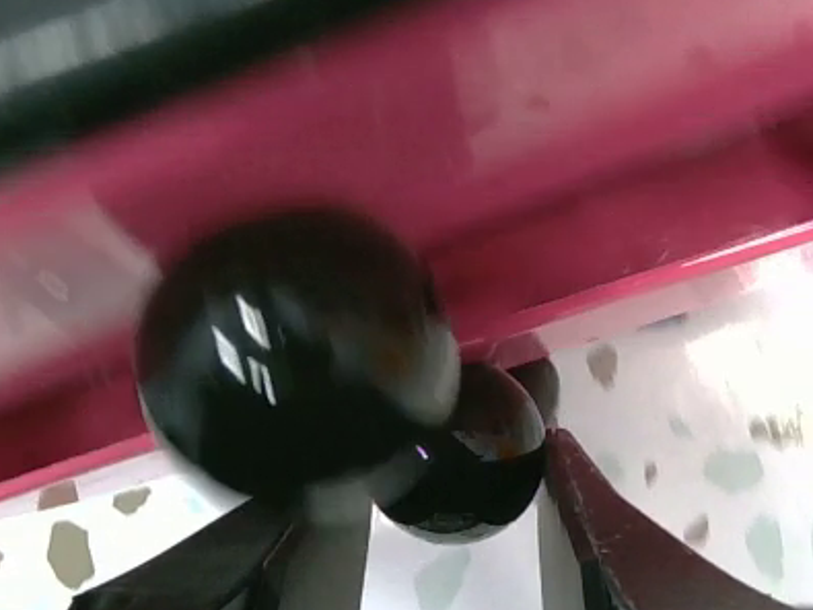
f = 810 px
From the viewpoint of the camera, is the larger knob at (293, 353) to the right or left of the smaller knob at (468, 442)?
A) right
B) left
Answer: B
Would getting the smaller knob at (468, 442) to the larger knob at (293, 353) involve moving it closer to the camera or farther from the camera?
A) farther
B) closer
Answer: B
